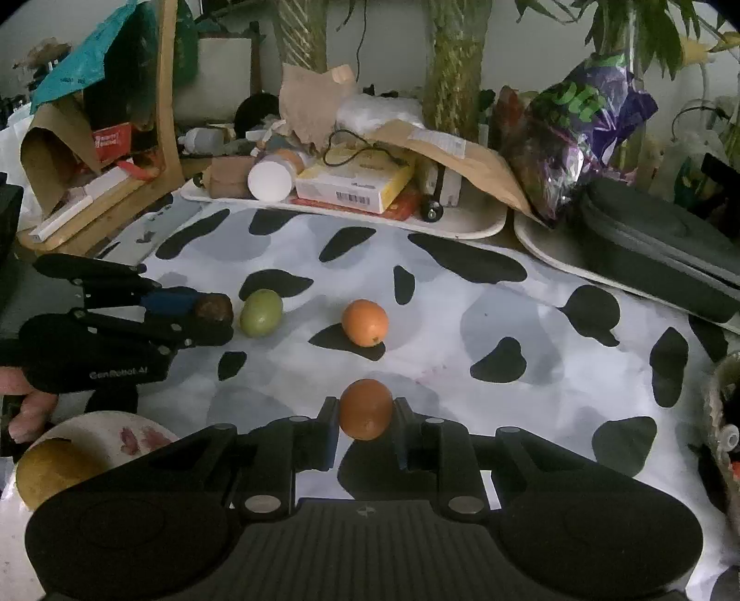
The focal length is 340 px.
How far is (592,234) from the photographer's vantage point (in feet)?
0.828

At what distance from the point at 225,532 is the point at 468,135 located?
46.3cm

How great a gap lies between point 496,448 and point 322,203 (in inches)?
13.58

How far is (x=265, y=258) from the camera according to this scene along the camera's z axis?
0.960ft

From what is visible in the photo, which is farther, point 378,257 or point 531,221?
point 531,221

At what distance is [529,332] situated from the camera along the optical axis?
0.750 feet

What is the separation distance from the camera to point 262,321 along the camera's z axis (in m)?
0.234

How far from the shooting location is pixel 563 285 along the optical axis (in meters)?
0.266

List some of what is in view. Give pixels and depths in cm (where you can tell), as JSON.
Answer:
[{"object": "dark case", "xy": [657, 249], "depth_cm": 21.2}, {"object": "orange fruit", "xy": [365, 408], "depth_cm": 13.6}, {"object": "yellow fruit", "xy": [55, 469]}, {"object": "woven basket", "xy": [717, 407]}, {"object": "cluttered white tray", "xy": [462, 226], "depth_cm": 33.6}, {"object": "white plate", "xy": [92, 432], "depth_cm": 15.8}]

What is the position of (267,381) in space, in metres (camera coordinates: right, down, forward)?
(-0.065, 0.039, 0.219)

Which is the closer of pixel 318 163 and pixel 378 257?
pixel 378 257

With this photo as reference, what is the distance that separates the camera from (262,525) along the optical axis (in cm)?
5.0

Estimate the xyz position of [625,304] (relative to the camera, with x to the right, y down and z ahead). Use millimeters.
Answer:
(230, -15, 244)

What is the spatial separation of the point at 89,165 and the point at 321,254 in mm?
717

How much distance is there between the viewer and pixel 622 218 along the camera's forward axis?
0.226m

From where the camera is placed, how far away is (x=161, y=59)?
0.532 metres

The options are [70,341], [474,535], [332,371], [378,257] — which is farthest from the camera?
[378,257]

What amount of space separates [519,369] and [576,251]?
0.160m
